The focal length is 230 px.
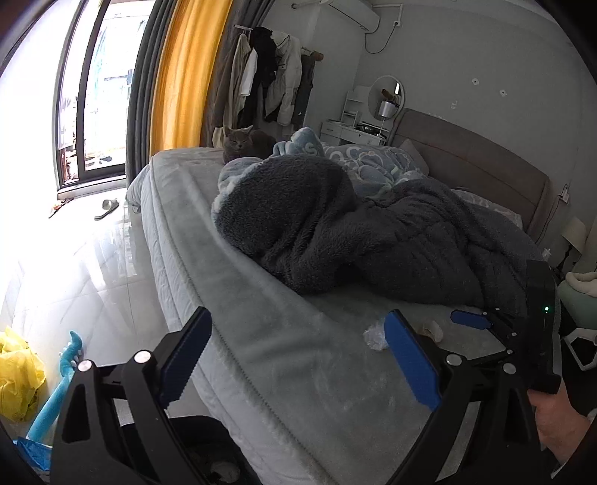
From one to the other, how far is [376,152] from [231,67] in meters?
1.177

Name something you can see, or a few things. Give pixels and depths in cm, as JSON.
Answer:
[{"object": "grey bed", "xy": [261, 318], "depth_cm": 27.7}, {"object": "grey cat", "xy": [242, 143], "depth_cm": 74.6}]

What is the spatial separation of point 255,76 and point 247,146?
100.3 cm

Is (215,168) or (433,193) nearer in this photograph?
(433,193)

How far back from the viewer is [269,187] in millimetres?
303

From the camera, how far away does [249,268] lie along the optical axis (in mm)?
342

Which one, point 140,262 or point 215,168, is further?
point 140,262

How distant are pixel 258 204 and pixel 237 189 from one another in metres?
0.037

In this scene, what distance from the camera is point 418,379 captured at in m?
0.070

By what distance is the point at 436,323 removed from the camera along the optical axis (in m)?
0.304

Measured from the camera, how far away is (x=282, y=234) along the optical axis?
32.9cm

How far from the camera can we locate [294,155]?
1.128ft

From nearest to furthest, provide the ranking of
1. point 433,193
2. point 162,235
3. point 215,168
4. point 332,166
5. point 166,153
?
point 332,166
point 162,235
point 433,193
point 215,168
point 166,153

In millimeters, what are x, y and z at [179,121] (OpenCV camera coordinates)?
(-874, -935, 1362)

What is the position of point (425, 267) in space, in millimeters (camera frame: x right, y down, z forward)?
(227, 36, 358)

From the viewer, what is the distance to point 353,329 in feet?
0.950

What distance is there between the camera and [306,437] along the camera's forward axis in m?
0.163

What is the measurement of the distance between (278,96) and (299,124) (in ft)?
1.059
